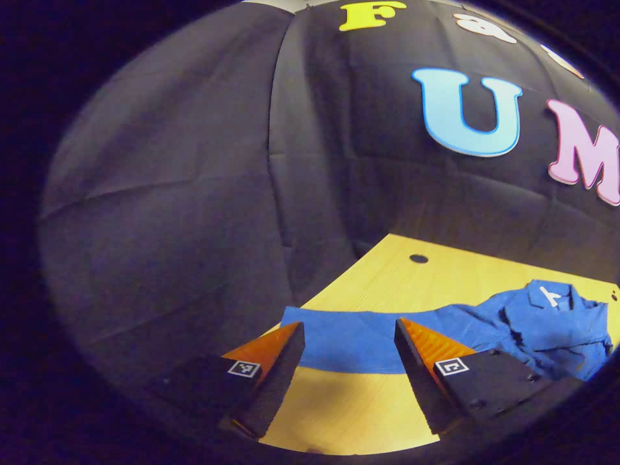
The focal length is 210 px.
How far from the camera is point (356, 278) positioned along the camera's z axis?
403 mm

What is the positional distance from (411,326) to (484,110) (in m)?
0.58

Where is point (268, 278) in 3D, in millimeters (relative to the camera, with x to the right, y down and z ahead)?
(-124, 147, 577)

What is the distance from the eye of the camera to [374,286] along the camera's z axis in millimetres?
373

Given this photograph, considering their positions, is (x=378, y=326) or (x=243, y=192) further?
(x=243, y=192)

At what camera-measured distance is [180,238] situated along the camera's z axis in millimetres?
402

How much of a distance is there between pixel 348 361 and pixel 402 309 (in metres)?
0.14

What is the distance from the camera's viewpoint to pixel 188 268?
16.25 inches

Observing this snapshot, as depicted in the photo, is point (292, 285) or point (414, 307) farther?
point (292, 285)

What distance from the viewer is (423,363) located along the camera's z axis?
0.07m

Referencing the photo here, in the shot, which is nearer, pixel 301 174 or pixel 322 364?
pixel 322 364

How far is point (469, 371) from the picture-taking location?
0.04m

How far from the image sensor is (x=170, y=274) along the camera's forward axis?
1.257 ft

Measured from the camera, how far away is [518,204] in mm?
332

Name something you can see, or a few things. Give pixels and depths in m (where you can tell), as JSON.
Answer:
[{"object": "wooden tabletop", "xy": [347, 407]}, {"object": "black cloth wall", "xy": [192, 194], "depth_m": 0.411}]

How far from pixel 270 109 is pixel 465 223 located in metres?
0.67

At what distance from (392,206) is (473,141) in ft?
1.09

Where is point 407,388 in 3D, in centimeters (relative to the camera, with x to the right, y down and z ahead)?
(10.4, 21.5, 15.9)
